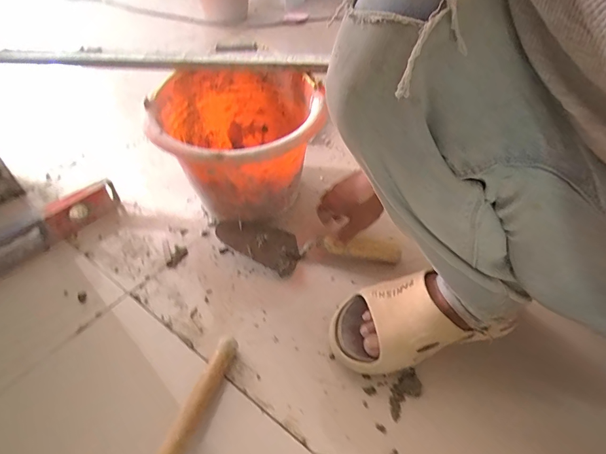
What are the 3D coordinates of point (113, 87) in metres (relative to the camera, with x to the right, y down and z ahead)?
(-0.445, -0.328, 0.897)

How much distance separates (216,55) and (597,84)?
1.979ft

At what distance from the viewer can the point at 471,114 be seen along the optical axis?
0.216 metres

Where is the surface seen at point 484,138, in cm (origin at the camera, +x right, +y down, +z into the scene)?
(10.4, -5.1, 21.9)

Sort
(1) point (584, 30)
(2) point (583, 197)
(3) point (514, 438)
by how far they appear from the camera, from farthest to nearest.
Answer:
(3) point (514, 438) > (2) point (583, 197) > (1) point (584, 30)

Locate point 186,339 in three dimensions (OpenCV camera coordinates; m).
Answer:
(-0.158, 0.152, 0.519)

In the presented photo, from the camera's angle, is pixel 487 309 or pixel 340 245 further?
pixel 340 245

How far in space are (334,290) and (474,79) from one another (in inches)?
15.83

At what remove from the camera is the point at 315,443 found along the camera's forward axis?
0.428m

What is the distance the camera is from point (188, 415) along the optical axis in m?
0.417

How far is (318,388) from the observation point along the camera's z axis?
0.469 m

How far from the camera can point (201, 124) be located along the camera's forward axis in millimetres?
700

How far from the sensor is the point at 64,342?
1.675 feet

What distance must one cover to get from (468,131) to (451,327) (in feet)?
1.002

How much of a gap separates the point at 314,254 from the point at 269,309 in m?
0.113

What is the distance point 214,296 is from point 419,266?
317 mm

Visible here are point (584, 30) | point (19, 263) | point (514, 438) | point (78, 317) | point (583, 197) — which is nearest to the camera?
point (584, 30)

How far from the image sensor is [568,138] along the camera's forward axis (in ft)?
0.755

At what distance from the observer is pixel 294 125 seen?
69.4 centimetres

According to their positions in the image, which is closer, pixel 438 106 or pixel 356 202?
pixel 438 106

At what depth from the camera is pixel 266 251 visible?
0.588 m

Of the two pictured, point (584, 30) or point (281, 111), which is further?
point (281, 111)
